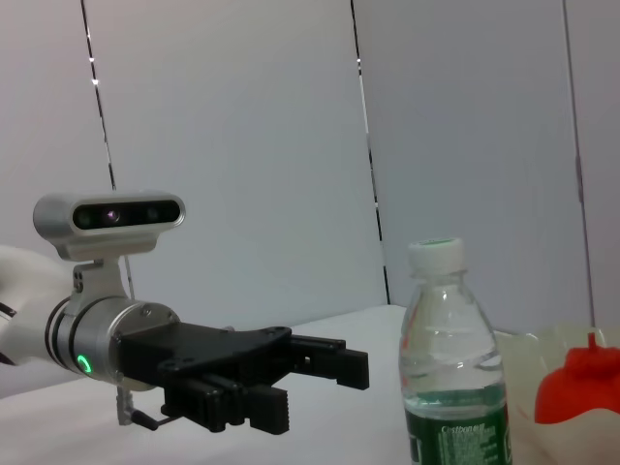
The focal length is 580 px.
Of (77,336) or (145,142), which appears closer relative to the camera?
(77,336)

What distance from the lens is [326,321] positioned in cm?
94.2

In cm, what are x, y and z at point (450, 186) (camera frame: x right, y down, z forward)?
(18.4, -6.5, 80.7)

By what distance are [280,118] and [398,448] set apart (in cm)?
56.4

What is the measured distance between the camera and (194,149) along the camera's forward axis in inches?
33.80

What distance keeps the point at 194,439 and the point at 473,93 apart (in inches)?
20.25

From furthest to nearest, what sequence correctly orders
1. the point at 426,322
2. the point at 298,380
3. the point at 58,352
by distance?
the point at 298,380 > the point at 58,352 > the point at 426,322

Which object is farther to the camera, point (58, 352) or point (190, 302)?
point (190, 302)

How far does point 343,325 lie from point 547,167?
39.2cm

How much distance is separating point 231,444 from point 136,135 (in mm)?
472

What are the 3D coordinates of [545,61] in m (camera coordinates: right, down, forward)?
(0.243, -0.183, 0.629)

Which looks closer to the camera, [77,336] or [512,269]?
[77,336]

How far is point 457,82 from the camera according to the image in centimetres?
75.8

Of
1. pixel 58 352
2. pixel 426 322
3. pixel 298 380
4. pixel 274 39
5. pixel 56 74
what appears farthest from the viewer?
pixel 274 39

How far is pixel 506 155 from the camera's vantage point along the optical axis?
706 millimetres

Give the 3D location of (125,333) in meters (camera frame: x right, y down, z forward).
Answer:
(-0.122, 0.064, 0.378)

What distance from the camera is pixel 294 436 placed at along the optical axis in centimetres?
53.5

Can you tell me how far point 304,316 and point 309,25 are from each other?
459mm

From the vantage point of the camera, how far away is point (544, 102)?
0.641 metres

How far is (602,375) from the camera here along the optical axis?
0.430 meters

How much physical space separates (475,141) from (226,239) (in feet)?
1.271

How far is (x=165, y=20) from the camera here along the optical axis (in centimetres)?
83.1

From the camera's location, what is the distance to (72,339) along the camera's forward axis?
39.0 cm
